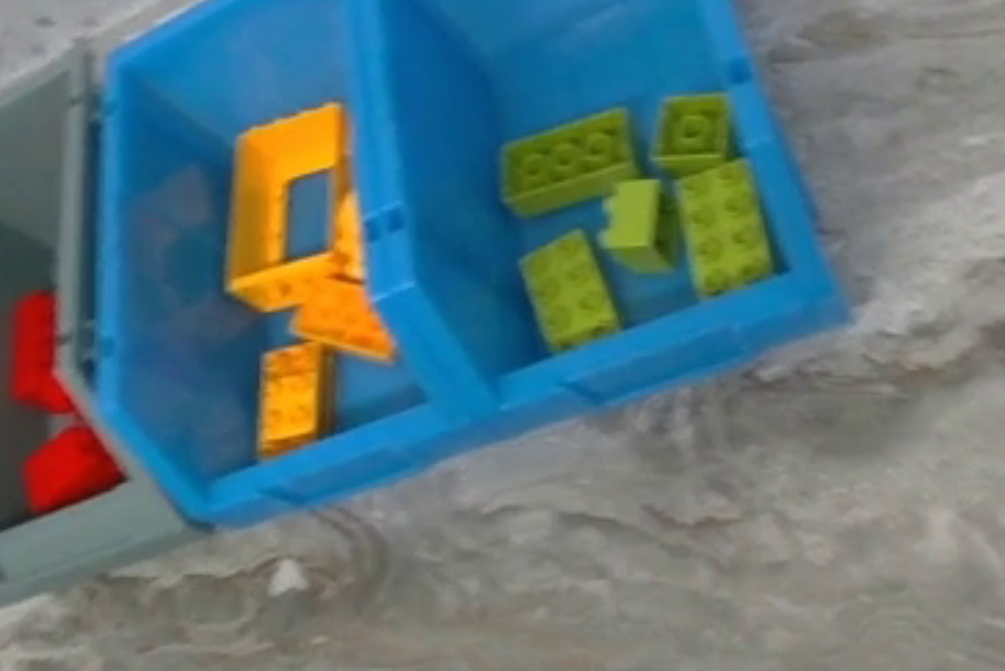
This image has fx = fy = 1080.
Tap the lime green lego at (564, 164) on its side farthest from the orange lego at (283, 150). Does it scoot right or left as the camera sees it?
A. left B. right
A.
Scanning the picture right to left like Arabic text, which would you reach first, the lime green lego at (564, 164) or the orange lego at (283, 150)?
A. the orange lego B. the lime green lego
B.
